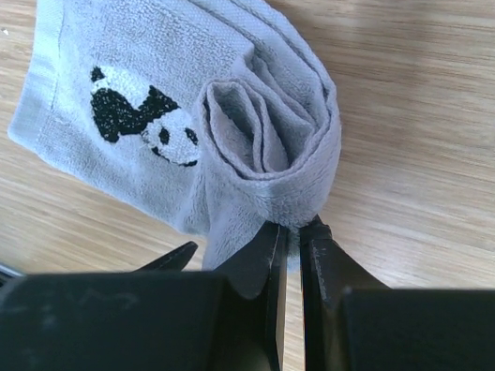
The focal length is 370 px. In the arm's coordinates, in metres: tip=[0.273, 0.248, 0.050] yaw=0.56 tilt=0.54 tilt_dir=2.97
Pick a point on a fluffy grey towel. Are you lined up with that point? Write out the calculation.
Fluffy grey towel: pixel (173, 93)
Spot straight below the gripper: (326, 177)
Error right in the image ~ -0.070 m
Error up in the image ~ 0.038 m
Image right, in the arm's axes = (cos(yaw), sin(yaw)) = (cos(0.56), sin(0.56)) = (0.847, 0.531)
Image up, in the arm's axes = (-sin(yaw), cos(yaw)) = (-0.531, 0.847)
Move = error right * image right + error up * image up = -0.070 * (0.847, 0.531) + 0.038 * (-0.531, 0.847) = (-0.079, -0.005) m
Target = tip + move = (0.273, 0.248) + (-0.079, -0.005) = (0.194, 0.243) m
Length of the move = sqrt((-0.079)**2 + (-0.005)**2) = 0.079 m
Lined up (within 0.02 m)? 0.079 >= 0.02, so no
